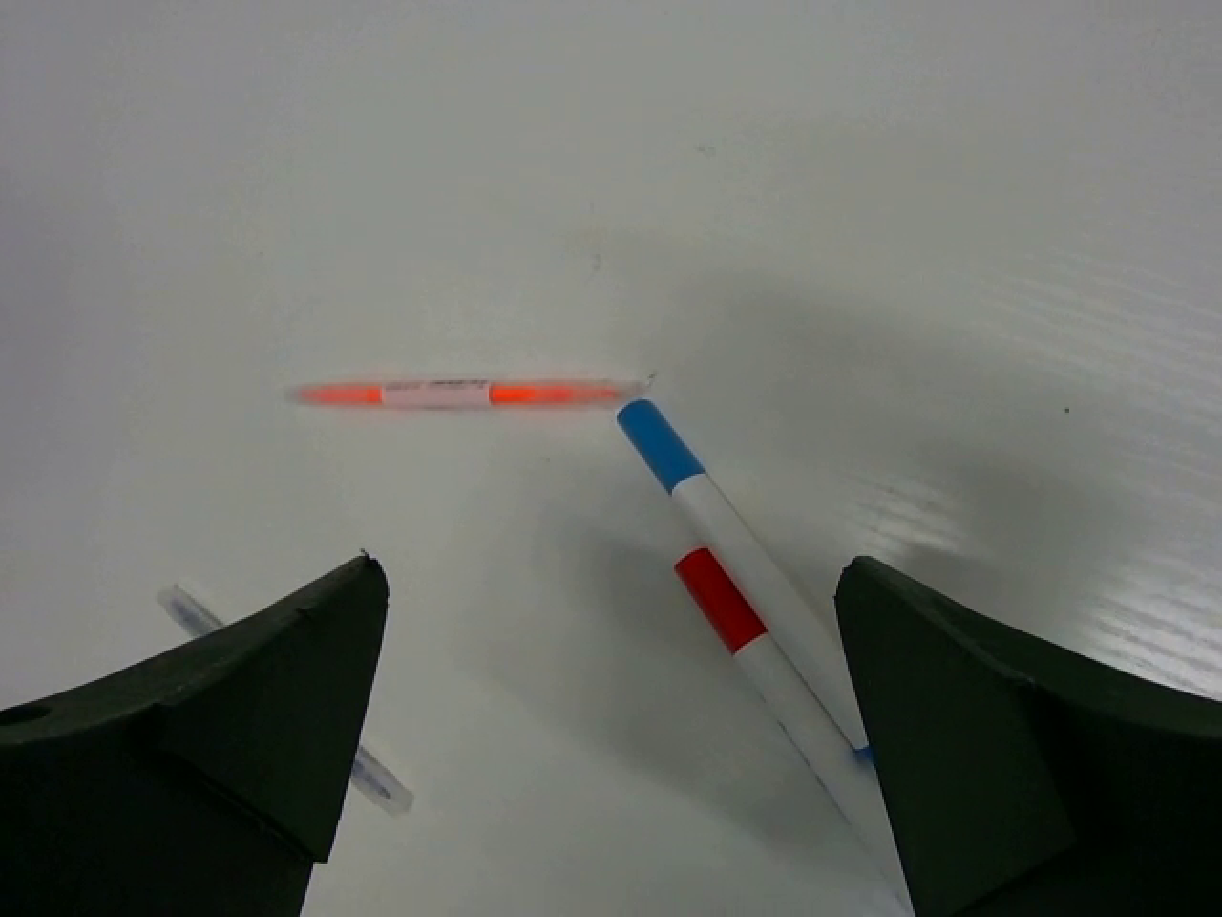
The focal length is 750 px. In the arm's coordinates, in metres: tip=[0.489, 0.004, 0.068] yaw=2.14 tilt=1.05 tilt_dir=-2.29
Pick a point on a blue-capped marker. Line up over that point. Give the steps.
Blue-capped marker: pixel (711, 512)
Where the gripper would land: (724, 572)
Offset right in the picture ≈ -0.004 m
Offset up in the picture ≈ 0.017 m
Picture right, in the arm's axes = (cos(yaw), sin(yaw)) = (cos(2.14), sin(2.14)) = (-0.539, 0.842)
Picture up, in the arm's axes = (-sin(yaw), cos(yaw)) = (-0.842, -0.539)
Move = offset right · picture right + offset up · picture up = -0.004 · (-0.539, 0.842) + 0.017 · (-0.842, -0.539) = (-0.012, -0.013) m
Goal = tip + move = (0.489, 0.004) + (-0.012, -0.013) = (0.477, -0.009) m
Distance to move = √((-0.012)² + (-0.013)²) = 0.018 m
Lined up to begin with (within 0.02 m)? 0.018 < 0.02, so yes
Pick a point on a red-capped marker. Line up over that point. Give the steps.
Red-capped marker: pixel (764, 660)
Where the gripper would land: (724, 572)
Offset right in the picture ≈ 0.011 m
Offset up in the picture ≈ -0.024 m
Picture right, in the arm's axes = (cos(yaw), sin(yaw)) = (cos(2.14), sin(2.14)) = (-0.539, 0.842)
Picture up, in the arm's axes = (-sin(yaw), cos(yaw)) = (-0.842, -0.539)
Move = offset right · picture right + offset up · picture up = 0.011 · (-0.539, 0.842) + (-0.024) · (-0.842, -0.539) = (0.014, 0.022) m
Goal = tip + move = (0.489, 0.004) + (0.014, 0.022) = (0.503, 0.026) m
Distance to move = √(0.014² + 0.022²) = 0.026 m
Lined up to begin with (within 0.02 m)? 0.026 ≥ 0.02, so no
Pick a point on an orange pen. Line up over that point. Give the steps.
Orange pen: pixel (463, 396)
Where the gripper would land: (724, 572)
Offset right in the picture ≈ -0.094 m
Offset up in the picture ≈ 0.061 m
Picture right, in the arm's axes = (cos(yaw), sin(yaw)) = (cos(2.14), sin(2.14)) = (-0.539, 0.842)
Picture up, in the arm's axes = (-sin(yaw), cos(yaw)) = (-0.842, -0.539)
Move = offset right · picture right + offset up · picture up = -0.094 · (-0.539, 0.842) + 0.061 · (-0.842, -0.539) = (-0.001, -0.112) m
Goal = tip + move = (0.489, 0.004) + (-0.001, -0.112) = (0.488, -0.108) m
Distance to move = √((-0.001)² + (-0.112)²) = 0.112 m
Lined up to begin with (within 0.02 m)? 0.112 ≥ 0.02, so no
